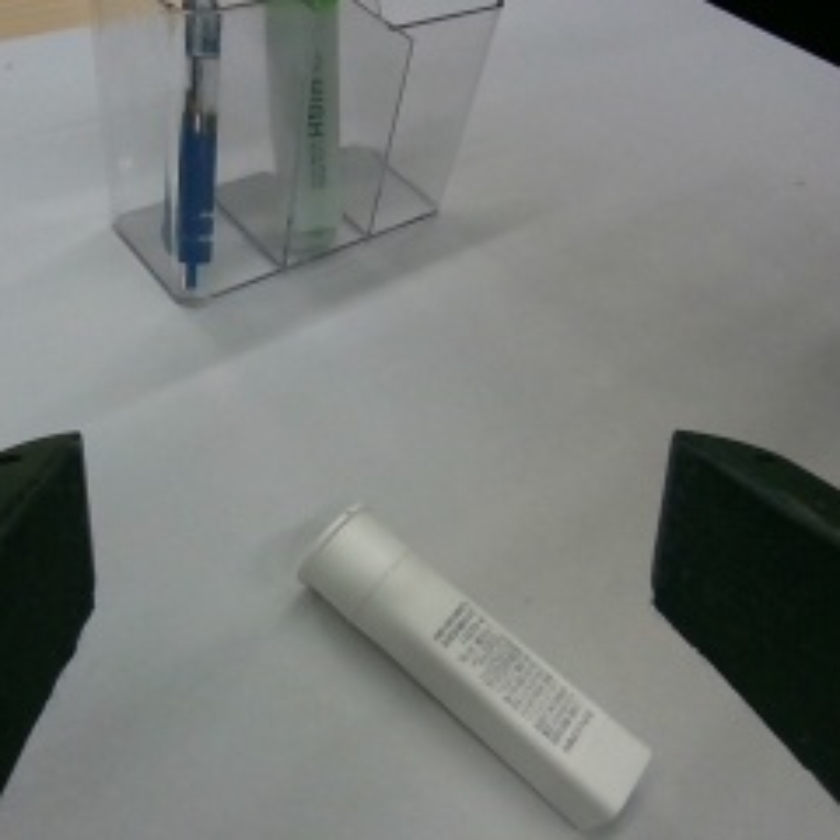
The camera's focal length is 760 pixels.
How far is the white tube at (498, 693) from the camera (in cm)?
16.5
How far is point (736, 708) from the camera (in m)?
0.20
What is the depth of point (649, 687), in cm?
19.8
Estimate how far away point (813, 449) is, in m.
0.26
